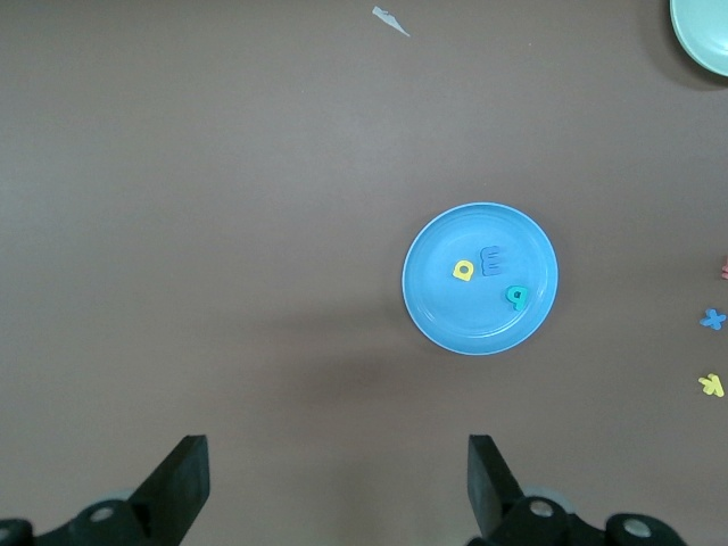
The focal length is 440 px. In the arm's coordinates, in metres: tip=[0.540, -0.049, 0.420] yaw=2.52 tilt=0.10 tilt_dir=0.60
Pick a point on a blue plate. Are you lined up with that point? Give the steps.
Blue plate: at (481, 267)
Going straight down, the gripper lands at: (371, 265)
Offset right in the picture ≈ 0.144 m
Offset up in the picture ≈ -0.005 m
Picture right, in the arm's axes = (cos(yaw), sin(yaw)) = (cos(2.52), sin(2.52)) = (-0.813, 0.582)
Picture up, in the arm's axes = (-sin(yaw), cos(yaw)) = (-0.582, -0.813)
Move = offset right × picture right + offset up × picture up = 0.144 × (-0.813, 0.582) + (-0.005) × (-0.582, -0.813) = (-0.114, 0.088) m
Goal = tip + move = (0.540, -0.049) + (-0.114, 0.088) = (0.426, 0.039) m
Length of the move = √((-0.114)² + 0.088²) = 0.144 m
Lined up (within 0.02 m)? 0.144 ≥ 0.02, so no
